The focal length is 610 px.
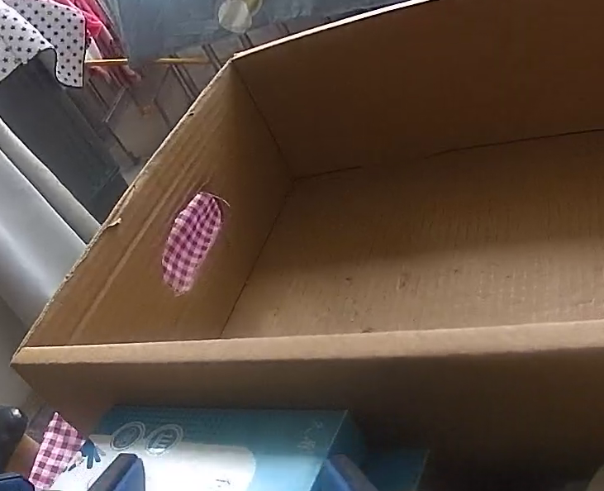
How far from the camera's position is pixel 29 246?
1223 mm

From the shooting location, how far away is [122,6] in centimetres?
202.1

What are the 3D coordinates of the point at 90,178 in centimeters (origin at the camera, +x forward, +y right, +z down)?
(166.4, -58.5, -19.6)

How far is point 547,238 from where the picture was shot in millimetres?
347

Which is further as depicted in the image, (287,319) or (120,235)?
(287,319)

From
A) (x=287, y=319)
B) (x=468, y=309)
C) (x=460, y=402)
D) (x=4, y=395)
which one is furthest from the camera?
(x=4, y=395)

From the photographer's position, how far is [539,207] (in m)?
0.368

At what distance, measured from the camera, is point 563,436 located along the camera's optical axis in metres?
0.169

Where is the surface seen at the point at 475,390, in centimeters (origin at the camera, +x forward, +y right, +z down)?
(16.9, 5.0, 4.0)

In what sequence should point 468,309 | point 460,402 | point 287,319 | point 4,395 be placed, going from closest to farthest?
point 460,402, point 468,309, point 287,319, point 4,395

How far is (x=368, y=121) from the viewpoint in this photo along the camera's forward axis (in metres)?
0.451

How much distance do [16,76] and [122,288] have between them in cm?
139.5

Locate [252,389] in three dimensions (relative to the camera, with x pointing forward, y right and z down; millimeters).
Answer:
(206, -17, 49)

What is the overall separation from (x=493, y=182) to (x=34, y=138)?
4.501 ft

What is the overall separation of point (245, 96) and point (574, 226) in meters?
0.255

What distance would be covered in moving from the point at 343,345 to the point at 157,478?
80 mm

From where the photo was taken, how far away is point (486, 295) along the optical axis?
33.5cm

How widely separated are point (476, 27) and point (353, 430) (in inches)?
11.39

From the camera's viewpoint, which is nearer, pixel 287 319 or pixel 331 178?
pixel 287 319

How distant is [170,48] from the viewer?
6.908 feet

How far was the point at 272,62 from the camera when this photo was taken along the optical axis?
0.445 metres

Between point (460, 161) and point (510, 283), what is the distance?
12.9cm

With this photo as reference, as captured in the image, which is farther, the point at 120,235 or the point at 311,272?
the point at 311,272
